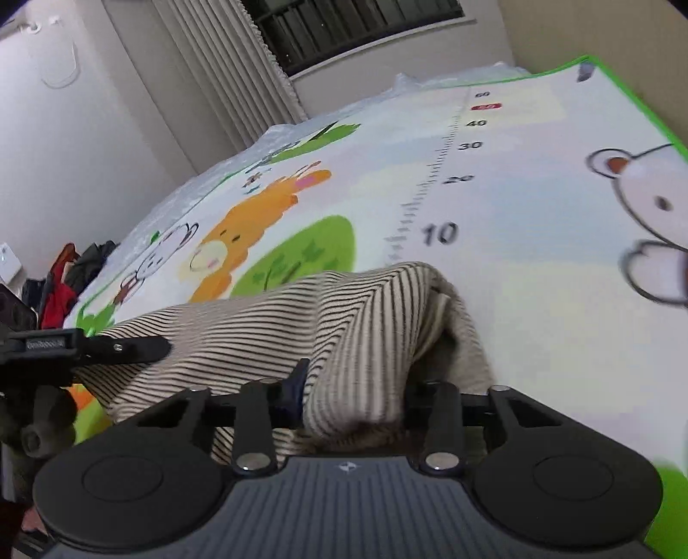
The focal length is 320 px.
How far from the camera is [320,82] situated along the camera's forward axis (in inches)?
73.15

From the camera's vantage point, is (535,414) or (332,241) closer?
(535,414)

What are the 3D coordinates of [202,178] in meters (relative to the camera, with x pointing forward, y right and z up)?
(1.354, -0.694, 0.543)

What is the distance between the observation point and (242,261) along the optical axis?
36.2 cm

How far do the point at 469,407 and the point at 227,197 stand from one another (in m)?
0.723

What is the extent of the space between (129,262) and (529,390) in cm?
99.3

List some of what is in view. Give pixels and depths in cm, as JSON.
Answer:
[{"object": "printed ruler", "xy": [434, 189], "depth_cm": 29.8}, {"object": "curtain", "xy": [215, 65], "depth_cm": 175.5}]

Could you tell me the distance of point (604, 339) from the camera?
12.2cm

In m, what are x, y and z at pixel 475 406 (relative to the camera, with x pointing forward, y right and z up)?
(0.082, 0.037, -0.033)

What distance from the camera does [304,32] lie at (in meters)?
1.707

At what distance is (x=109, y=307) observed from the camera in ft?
1.753

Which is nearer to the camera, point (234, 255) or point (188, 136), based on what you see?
point (234, 255)

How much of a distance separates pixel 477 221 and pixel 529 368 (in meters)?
0.135

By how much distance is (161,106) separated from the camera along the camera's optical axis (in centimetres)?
167.4

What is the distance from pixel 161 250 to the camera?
62.5 cm

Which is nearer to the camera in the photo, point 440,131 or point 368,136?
point 440,131

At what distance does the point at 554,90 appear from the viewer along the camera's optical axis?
37.1 centimetres

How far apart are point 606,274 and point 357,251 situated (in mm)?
196
